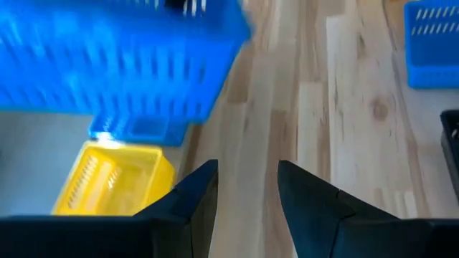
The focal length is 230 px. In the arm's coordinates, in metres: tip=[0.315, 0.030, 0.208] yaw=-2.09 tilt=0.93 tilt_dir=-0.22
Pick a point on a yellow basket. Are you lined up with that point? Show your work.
Yellow basket: pixel (122, 176)
Spot straight below the gripper: (305, 228)
Offset right in the image: about -0.279 m
Offset up in the image: about 0.089 m
Image right, in the arm's axes = (cos(yaw), sin(yaw)) = (cos(-2.09), sin(-2.09)) = (-0.496, -0.868)
Image up, in the arm's axes = (-sin(yaw), cos(yaw)) = (0.868, -0.496)
Move = offset right * image right + offset up * image up = -0.279 * (-0.496, -0.868) + 0.089 * (0.868, -0.496) = (0.216, 0.198) m
Goal = tip + move = (0.315, 0.030) + (0.216, 0.198) = (0.531, 0.228) m
Length of the move = sqrt(0.216^2 + 0.198^2) = 0.293 m
Lined up (within 0.02 m)? 0.293 >= 0.02, so no
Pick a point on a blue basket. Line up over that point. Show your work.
Blue basket: pixel (431, 15)
Spot straight below the gripper: (305, 228)
Offset right in the image: about 0.209 m
Offset up in the image: about 0.251 m
Image right, in the arm's axes = (cos(yaw), sin(yaw)) = (cos(-2.09), sin(-2.09)) = (-0.496, -0.868)
Image up, in the arm's axes = (-sin(yaw), cos(yaw)) = (0.868, -0.496)
Move = offset right * image right + offset up * image up = 0.209 * (-0.496, -0.868) + 0.251 * (0.868, -0.496) = (0.114, -0.306) m
Goal = tip + move = (0.315, 0.030) + (0.114, -0.306) = (0.429, -0.276) m
Length of the move = sqrt(0.114^2 + (-0.306)^2) = 0.327 m
Already lined up (within 0.02 m)? 0.327 >= 0.02, so no
